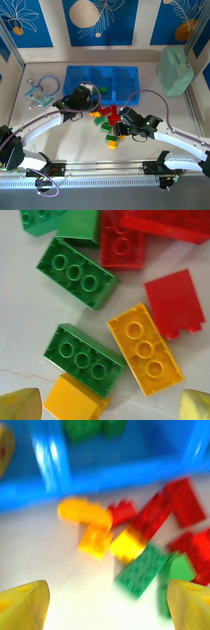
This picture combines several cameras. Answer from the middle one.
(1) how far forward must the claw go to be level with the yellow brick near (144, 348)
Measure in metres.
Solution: roughly 0.078m
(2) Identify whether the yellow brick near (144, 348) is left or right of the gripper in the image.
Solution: right
